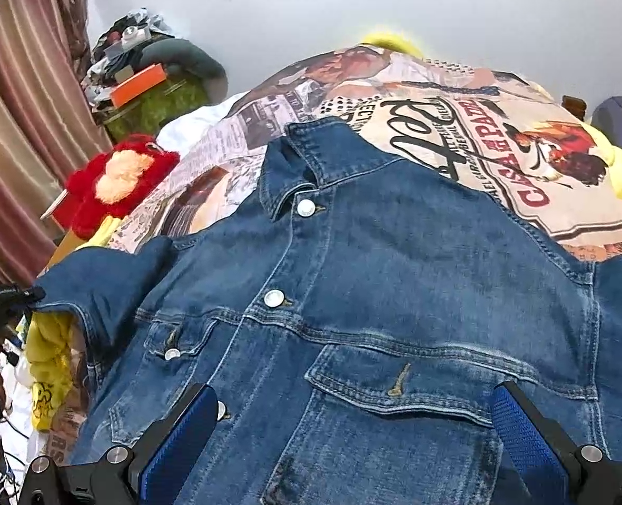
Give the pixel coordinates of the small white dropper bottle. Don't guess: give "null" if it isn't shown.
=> null
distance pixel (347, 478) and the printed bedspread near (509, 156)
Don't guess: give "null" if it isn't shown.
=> 38.3 cm.
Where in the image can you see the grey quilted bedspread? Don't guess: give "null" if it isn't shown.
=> null
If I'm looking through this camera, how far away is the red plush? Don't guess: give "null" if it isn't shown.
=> 60.2 cm.
